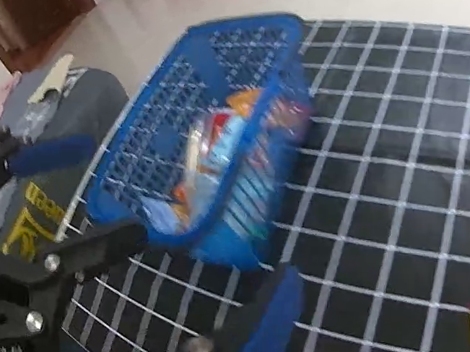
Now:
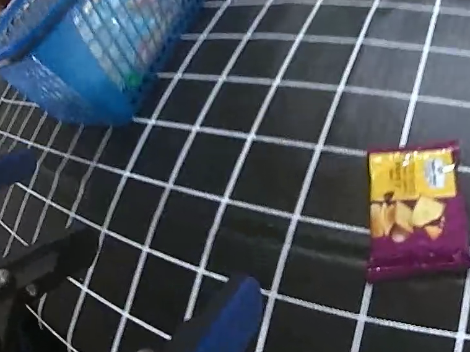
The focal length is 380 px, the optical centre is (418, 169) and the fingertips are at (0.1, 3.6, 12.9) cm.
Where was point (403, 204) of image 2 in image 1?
out of view
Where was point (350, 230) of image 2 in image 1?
out of view
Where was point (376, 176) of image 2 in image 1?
out of view
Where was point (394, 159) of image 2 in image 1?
out of view
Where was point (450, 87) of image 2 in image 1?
out of view
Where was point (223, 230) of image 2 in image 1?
out of view
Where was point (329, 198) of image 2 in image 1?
[445, 341]
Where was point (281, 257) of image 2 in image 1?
out of view
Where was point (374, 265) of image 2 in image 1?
out of view
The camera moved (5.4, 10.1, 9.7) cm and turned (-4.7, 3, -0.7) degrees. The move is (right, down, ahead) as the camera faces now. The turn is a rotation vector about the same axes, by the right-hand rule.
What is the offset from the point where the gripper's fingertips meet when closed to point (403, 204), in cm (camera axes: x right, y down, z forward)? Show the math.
In image 1: out of view, so can't triangulate
Depth by eye ~ 18.9 cm
Right of the camera = (x - centre x) * depth / focal length = (403 - 418) * 18.9 / 380 = -0.7 cm
Down from the camera = (y - centre y) * depth / focal length = (204 - 169) * 18.9 / 380 = 1.7 cm
Offset = (right, down, depth) - fingertips = (-0.7, 1.7, 18.9) - (0.1, 3.6, 12.9) = (-0.8, -1.9, 6.0) cm
Would closing now pinch that exact spot? no
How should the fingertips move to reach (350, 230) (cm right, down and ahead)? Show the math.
In image 1: out of view, so can't triangulate
Depth by eye ~ 19.4 cm
Right of the camera ~ -3.6 cm
Down from the camera ~ 3.2 cm
Offset = (right, down, depth) - fingertips = (-3.6, 3.2, 19.4) - (0.1, 3.6, 12.9) = (-3.7, -0.4, 6.5) cm
Would closing now pinch that exact spot? no
